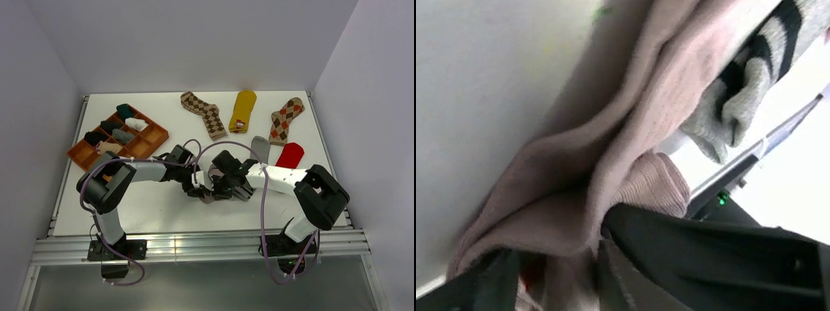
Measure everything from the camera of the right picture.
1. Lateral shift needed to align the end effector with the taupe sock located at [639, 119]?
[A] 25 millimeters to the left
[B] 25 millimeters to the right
[B]
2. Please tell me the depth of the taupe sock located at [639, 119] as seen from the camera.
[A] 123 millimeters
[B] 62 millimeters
[A]
